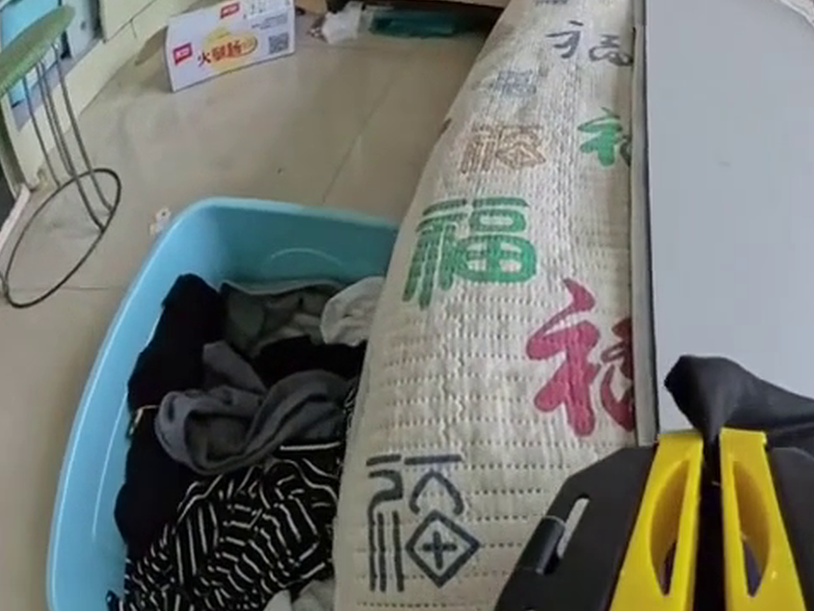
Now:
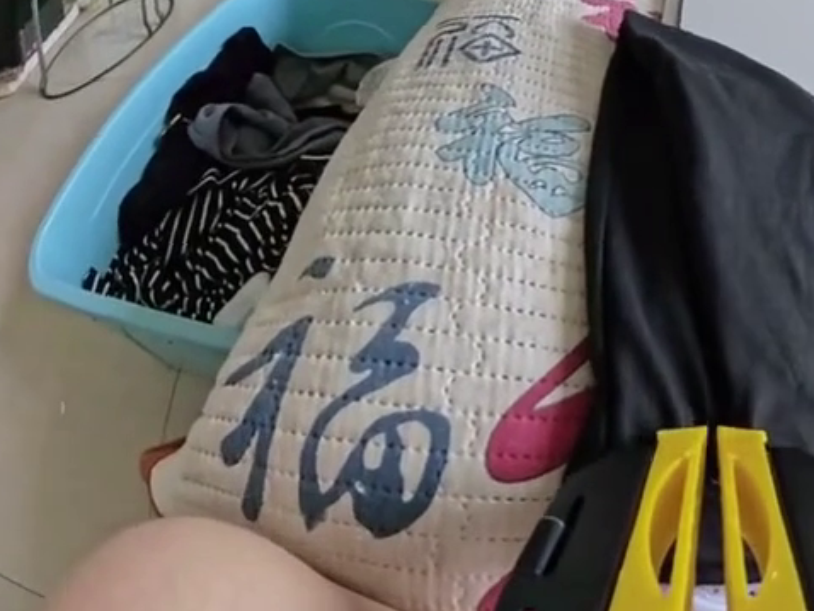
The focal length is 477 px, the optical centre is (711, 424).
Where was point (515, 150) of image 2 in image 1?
out of view
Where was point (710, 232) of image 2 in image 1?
out of view
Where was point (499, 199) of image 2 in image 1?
out of view
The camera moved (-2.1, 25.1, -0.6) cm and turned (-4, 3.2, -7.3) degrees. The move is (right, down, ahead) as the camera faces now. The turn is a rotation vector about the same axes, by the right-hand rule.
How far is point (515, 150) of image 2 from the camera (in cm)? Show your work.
Same point in image 1: out of view, so can't triangulate
Estimated depth: about 20.2 cm
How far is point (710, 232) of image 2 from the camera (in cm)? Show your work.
Same point in image 1: out of view, so can't triangulate
Estimated depth: about 21.9 cm
